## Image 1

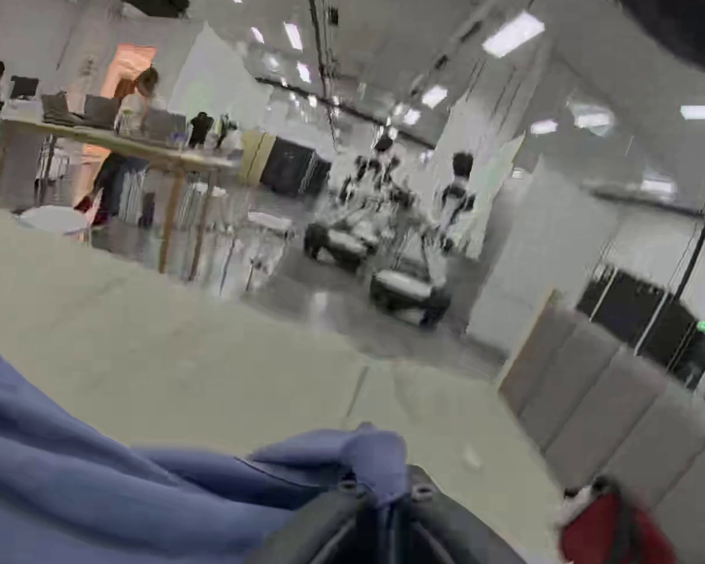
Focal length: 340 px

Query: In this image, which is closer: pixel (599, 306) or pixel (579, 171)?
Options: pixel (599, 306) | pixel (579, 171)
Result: pixel (599, 306)
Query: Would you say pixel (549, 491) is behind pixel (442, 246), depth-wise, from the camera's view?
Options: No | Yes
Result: No
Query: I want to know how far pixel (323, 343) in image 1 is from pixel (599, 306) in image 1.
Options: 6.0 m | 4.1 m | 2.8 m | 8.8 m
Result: 4.1 m
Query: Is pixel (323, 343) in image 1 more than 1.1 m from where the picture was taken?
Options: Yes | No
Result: No
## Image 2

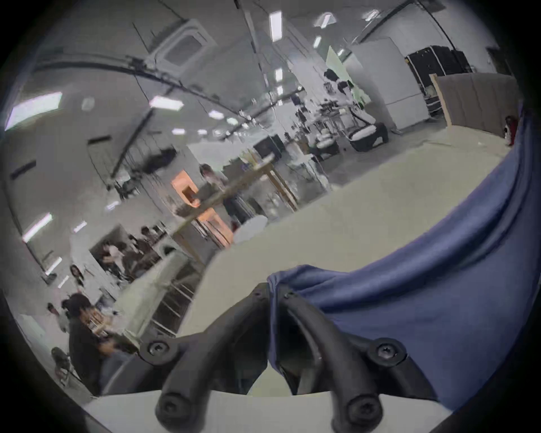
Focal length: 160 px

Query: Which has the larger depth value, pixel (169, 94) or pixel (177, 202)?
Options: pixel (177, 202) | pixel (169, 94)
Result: pixel (177, 202)
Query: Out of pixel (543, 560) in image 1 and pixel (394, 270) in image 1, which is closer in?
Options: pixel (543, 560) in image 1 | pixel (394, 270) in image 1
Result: pixel (543, 560) in image 1
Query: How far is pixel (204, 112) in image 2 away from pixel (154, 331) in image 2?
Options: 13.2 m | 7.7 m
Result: 7.7 m
